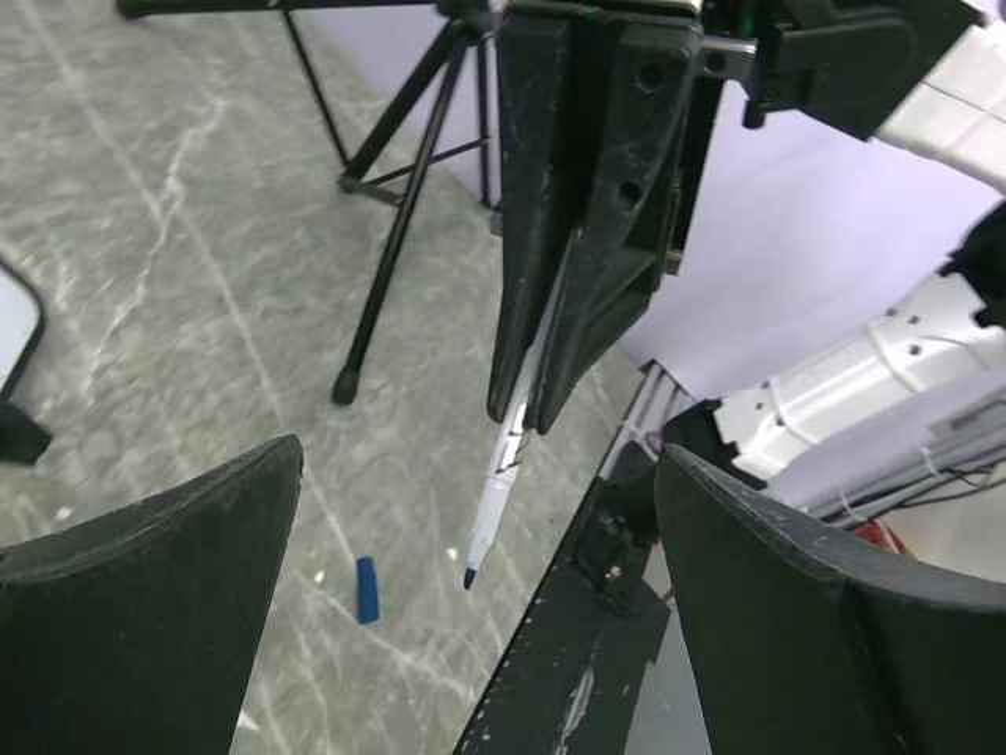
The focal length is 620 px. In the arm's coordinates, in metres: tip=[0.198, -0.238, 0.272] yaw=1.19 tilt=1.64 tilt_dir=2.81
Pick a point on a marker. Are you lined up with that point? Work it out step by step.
Marker: at (511, 441)
Where the gripper would land, going straight down: (180, 713)
Gap right in the image ≈ 0.029 m
Gap up in the image ≈ 0.034 m
Image right, in the arm's axes = (cos(yaw), sin(yaw)) = (cos(1.19), sin(1.19)) = (0.372, 0.928)
Image up, in the arm's axes = (-sin(yaw), cos(yaw)) = (-0.928, 0.372)
Move = gap right * image right + gap up * image up = 0.029 * (0.372, 0.928) + 0.034 * (-0.928, 0.372) = (-0.021, 0.040) m
New position = tip + move = (0.198, -0.238) + (-0.021, 0.040) = (0.177, -0.198) m
Distance to move = sqrt((-0.021)^2 + 0.040^2) = 0.045 m
Lined up (within 0.02 m)? 0.045 >= 0.02, so no
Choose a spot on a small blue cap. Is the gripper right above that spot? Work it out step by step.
Small blue cap: at (368, 609)
Where the gripper would land, going straight down: (180, 713)
Gap right in the image ≈ 0.088 m
Gap up in the image ≈ 0.076 m
Image right, in the arm's axes = (cos(yaw), sin(yaw)) = (cos(1.19), sin(1.19)) = (0.372, 0.928)
Image up, in the arm's axes = (-sin(yaw), cos(yaw)) = (-0.928, 0.372)
Move = gap right * image right + gap up * image up = 0.088 * (0.372, 0.928) + 0.076 * (-0.928, 0.372) = (-0.038, 0.110) m
New position = tip + move = (0.198, -0.238) + (-0.038, 0.110) = (0.160, -0.128) m
Distance to move = sqrt((-0.038)^2 + 0.110^2) = 0.116 m
Lined up (within 0.02 m)? 0.116 >= 0.02, so no
